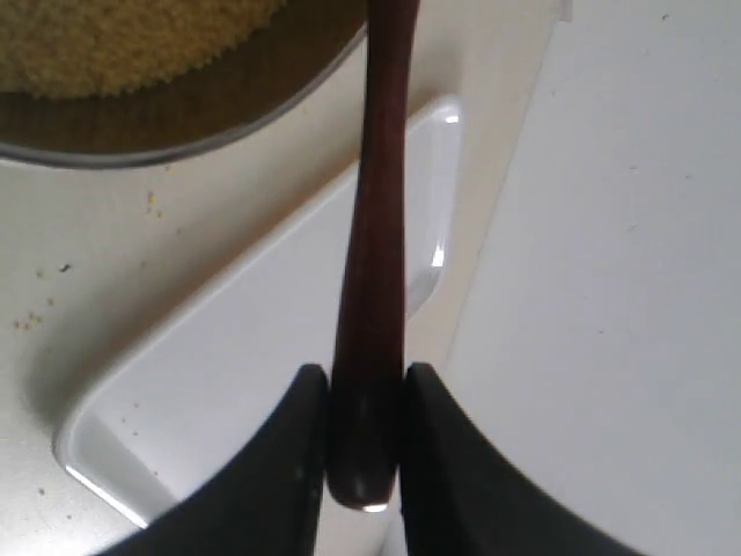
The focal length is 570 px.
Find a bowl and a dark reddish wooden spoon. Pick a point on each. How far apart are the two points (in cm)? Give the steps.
Bowl: pixel (212, 107), depth ~ 11.9 cm
Dark reddish wooden spoon: pixel (368, 348), depth ~ 10.5 cm
Difference in the image plane ~ 5.8 cm
Depth difference = 11.9 - 10.5 = 1.4 cm
Straight-line distance = sqrt(difference in the image plane**2 + depth difference**2) = sqrt(5.8**2 + 1.4**2) = 6.0 cm
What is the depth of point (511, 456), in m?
0.66
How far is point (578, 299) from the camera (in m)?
0.48
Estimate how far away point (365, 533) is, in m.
0.71
